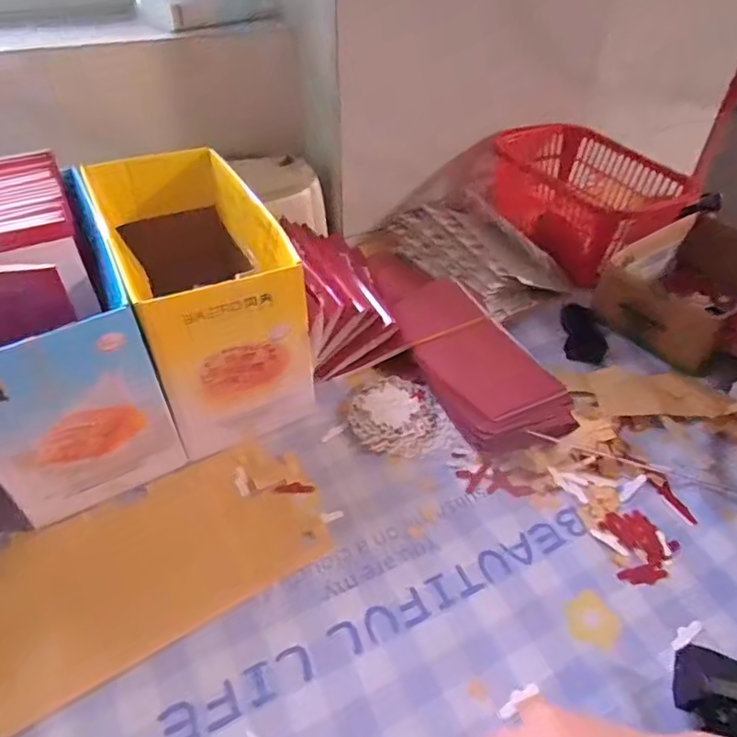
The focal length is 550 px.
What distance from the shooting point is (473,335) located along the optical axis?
565 millimetres

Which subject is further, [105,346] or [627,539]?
[627,539]

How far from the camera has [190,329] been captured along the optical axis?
372 millimetres

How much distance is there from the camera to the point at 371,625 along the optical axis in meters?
0.363

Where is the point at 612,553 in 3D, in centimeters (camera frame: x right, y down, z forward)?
(17.6, 13.3, 39.9)

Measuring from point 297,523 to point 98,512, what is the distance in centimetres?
14.5

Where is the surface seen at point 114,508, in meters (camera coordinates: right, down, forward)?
(-0.186, 0.102, 0.421)

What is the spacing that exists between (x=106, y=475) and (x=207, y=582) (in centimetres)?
10.7

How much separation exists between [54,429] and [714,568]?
0.454 m

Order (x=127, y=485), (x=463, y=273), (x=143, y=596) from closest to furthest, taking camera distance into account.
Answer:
(x=143, y=596)
(x=127, y=485)
(x=463, y=273)

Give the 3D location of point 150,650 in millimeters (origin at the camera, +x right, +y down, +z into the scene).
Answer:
(-133, 172, 353)

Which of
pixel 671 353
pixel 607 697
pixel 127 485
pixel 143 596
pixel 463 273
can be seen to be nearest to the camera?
pixel 607 697

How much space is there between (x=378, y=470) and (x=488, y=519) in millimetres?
93

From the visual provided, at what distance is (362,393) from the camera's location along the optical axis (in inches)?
19.64

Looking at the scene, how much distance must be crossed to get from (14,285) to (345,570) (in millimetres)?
276

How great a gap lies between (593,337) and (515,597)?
0.278 m

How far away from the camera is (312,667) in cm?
34.6

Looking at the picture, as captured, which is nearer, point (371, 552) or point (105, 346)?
point (105, 346)

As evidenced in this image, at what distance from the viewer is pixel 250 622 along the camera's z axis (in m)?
0.365

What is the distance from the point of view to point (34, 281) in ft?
1.099

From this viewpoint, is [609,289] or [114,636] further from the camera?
[609,289]

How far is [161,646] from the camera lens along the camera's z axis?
0.355m

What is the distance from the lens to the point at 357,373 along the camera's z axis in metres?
0.516
